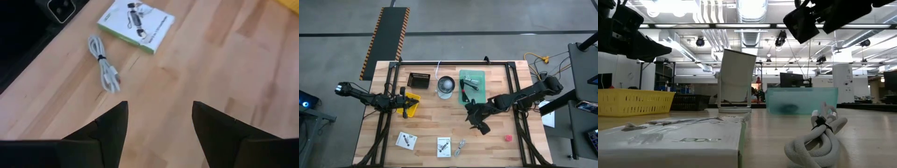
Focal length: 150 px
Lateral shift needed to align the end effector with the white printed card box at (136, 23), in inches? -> Left 1.3 inches.
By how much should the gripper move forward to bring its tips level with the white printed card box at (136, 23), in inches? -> Around 7.5 inches.
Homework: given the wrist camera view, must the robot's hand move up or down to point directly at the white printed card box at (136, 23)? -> Up.
